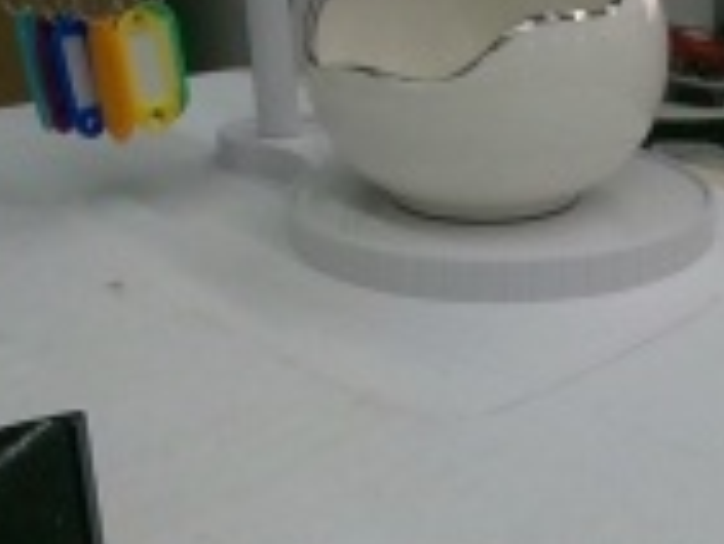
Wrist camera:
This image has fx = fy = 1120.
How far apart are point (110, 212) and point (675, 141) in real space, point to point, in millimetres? 2717 mm
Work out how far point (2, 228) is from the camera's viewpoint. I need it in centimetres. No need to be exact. 48 cm
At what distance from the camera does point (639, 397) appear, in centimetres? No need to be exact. 30 cm
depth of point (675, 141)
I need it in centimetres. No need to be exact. 302 cm
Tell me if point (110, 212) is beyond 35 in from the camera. nope
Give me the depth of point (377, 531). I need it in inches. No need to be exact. 10 in
